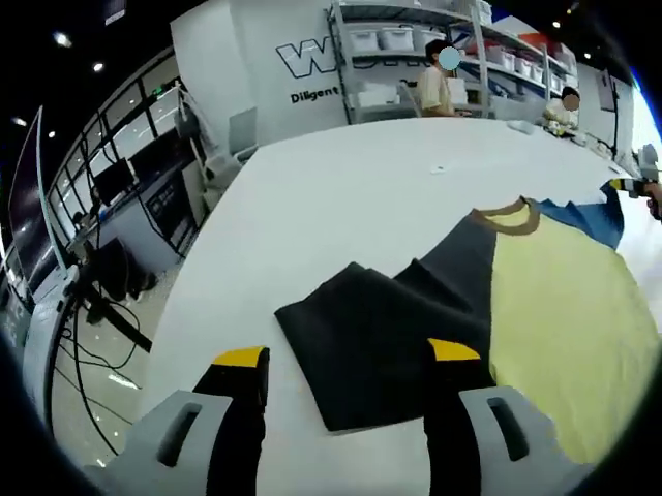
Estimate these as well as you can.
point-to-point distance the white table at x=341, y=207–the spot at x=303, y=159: 11.7 inches.
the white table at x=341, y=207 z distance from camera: 12.9 inches.
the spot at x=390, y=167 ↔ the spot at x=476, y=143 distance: 13.6 inches.
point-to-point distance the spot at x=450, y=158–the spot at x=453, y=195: 7.0 inches.
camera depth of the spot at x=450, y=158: 16.3 inches.
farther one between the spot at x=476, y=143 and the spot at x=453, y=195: The spot at x=476, y=143.
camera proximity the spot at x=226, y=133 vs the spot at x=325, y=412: The spot at x=325, y=412.
